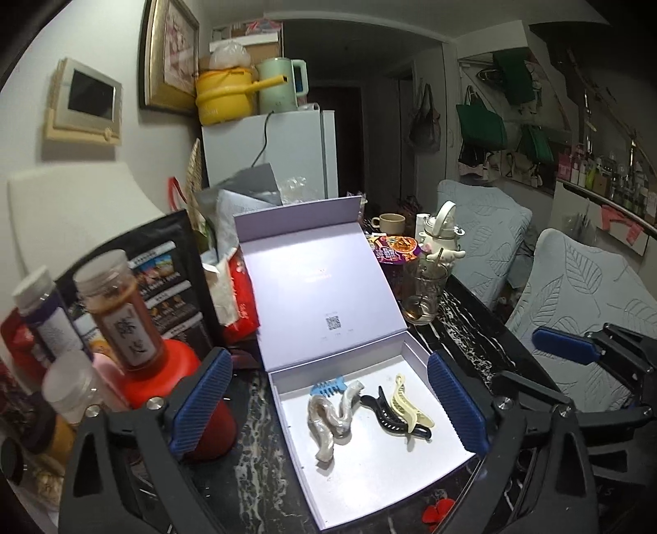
Operator: what is the distance from camera to the lavender box near (419, 353) minus the distance to point (212, 367)
(Unit: cm)
Robot: about 25.9 centimetres
Operator: Okay, the hair clips near (404, 406) versus the lilac box near (336, 287): which one's closer to the camera?
Robot: the hair clips
Operator: How far does the camera sit from point (436, 331) (cm)?
Robot: about 44.8 centimetres
